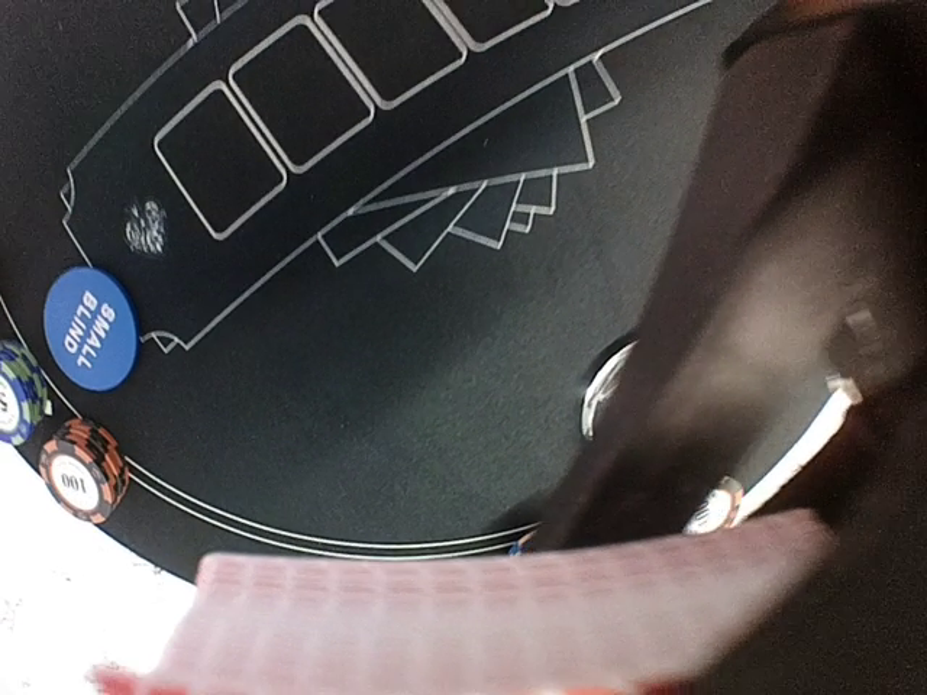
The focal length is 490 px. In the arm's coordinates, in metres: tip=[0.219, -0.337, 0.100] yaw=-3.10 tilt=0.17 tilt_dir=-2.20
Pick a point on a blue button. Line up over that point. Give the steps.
Blue button: pixel (91, 326)
Where the gripper would land: (450, 433)
Offset right in the picture ~ -0.136 m
Offset up in the picture ~ 0.049 m
Picture right, in the arm's axes = (cos(yaw), sin(yaw)) = (cos(-3.10), sin(-3.10)) = (-0.999, -0.042)
Picture up, in the arm's axes = (-sin(yaw), cos(yaw)) = (0.042, -0.999)
Move = offset right * picture right + offset up * picture up = -0.136 * (-0.999, -0.042) + 0.049 * (0.042, -0.999) = (0.138, -0.043) m
Goal = tip + move = (0.219, -0.337) + (0.138, -0.043) = (0.357, -0.380) m
Distance to move = sqrt(0.138**2 + (-0.043)**2) = 0.145 m
Lined up already (within 0.02 m)? 0.145 >= 0.02, so no
